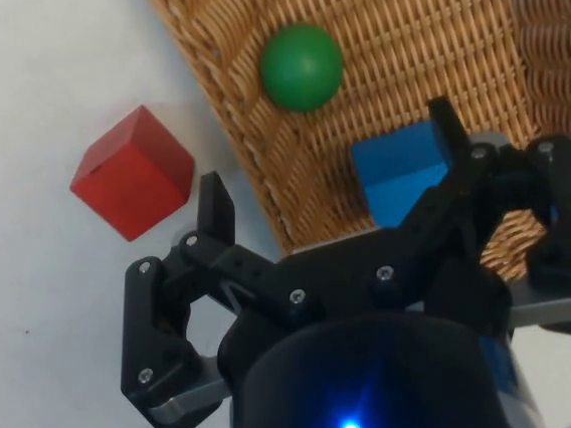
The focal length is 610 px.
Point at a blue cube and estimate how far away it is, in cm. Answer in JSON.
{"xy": [399, 172], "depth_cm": 32.7}
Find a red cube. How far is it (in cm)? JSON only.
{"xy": [133, 174], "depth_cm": 33.9}
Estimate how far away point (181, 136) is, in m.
0.383
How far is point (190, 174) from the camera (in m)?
0.375
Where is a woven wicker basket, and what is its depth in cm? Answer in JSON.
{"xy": [234, 123], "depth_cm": 31.4}
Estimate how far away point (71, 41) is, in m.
0.349
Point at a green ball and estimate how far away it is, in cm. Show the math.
Position in the image: (302, 66)
Opposite edges: (302, 23), (302, 112)
Size in pixels = 112 - 23 = 89 px
Physical size ≈ 4.5 cm
Depth = focal length * physical size / size in pixels = 610 * 4.5 / 89 = 30.8 cm
